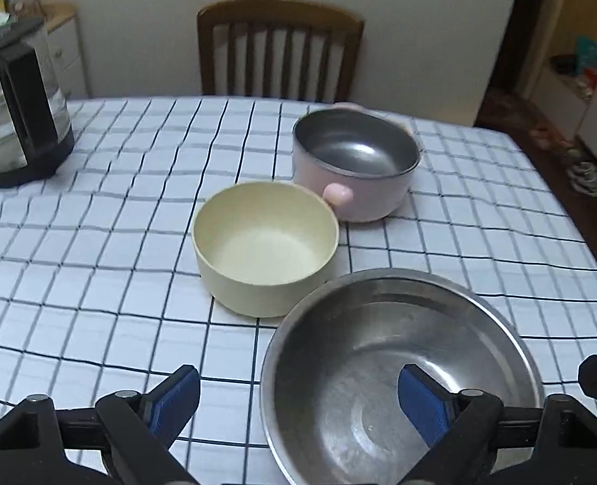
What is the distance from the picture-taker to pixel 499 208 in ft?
1.45

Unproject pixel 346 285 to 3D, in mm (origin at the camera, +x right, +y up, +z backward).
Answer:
(33, -29, -273)

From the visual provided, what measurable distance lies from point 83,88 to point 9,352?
1081 millimetres

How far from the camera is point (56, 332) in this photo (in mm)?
278

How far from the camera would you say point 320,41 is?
105.6 cm

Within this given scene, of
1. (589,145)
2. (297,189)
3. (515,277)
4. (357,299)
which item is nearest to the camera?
(357,299)

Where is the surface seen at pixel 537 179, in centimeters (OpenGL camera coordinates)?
(33.7, 9.5, -50.2)

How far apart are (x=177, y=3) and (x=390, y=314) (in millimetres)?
1063

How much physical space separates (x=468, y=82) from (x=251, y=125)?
94.1 centimetres

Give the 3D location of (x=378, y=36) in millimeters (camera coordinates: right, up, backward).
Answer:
(225, 595, -1045)

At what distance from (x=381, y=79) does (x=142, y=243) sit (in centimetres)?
101.3

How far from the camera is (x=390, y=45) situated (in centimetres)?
106.4

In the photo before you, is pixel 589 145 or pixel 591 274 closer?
pixel 591 274

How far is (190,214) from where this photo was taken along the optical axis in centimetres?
38.4

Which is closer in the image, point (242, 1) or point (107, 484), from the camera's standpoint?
point (107, 484)

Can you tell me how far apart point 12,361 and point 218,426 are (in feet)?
0.58

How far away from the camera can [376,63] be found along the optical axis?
110.9 cm

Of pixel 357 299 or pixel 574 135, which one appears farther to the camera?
pixel 574 135

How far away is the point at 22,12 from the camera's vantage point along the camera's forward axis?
31.54 inches

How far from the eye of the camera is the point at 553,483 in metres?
0.05

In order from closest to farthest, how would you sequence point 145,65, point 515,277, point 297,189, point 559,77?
point 297,189 → point 515,277 → point 145,65 → point 559,77

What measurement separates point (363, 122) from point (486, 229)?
0.579ft

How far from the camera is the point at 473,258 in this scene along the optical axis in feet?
1.24
